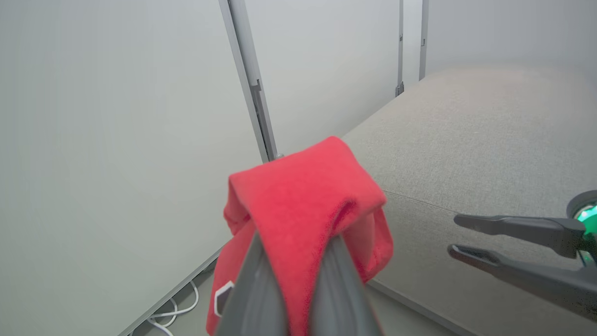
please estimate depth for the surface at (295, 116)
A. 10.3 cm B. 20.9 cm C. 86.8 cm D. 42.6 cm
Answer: C. 86.8 cm
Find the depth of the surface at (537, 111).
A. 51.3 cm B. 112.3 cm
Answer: A. 51.3 cm
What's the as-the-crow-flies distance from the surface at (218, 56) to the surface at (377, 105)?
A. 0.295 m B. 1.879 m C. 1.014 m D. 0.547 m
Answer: C. 1.014 m
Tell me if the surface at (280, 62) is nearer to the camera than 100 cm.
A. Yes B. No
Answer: A. Yes
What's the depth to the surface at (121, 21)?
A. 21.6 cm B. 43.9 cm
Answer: B. 43.9 cm
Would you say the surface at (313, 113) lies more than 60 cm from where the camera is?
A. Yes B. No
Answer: A. Yes
